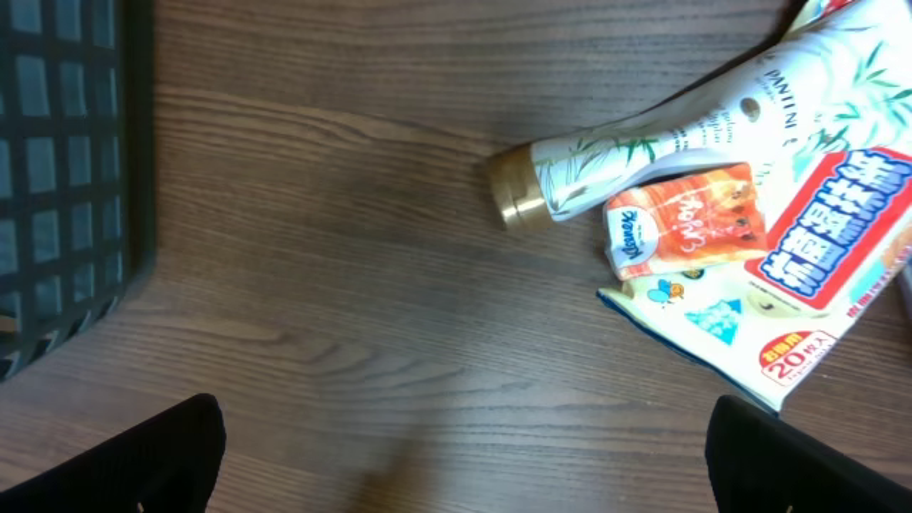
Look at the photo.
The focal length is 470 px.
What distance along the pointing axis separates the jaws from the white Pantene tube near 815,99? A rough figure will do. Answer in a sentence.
The fingertips would draw level with the white Pantene tube near 815,99 after a forward move of 0.15 m.

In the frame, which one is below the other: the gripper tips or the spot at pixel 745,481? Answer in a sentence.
In the frame, the spot at pixel 745,481 is below the gripper tips.

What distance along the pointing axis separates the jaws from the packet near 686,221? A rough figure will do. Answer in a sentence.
The fingertips would draw level with the packet near 686,221 after a forward move of 0.16 m.

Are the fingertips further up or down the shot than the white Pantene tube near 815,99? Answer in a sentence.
In the shot, the fingertips appear further down.

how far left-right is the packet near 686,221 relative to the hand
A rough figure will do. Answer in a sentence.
Taken left-right from the claw, the packet near 686,221 is located 0.12 m to the right.

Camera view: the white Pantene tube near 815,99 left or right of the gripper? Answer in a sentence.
Compared with the jaws, the white Pantene tube near 815,99 is off to the right.

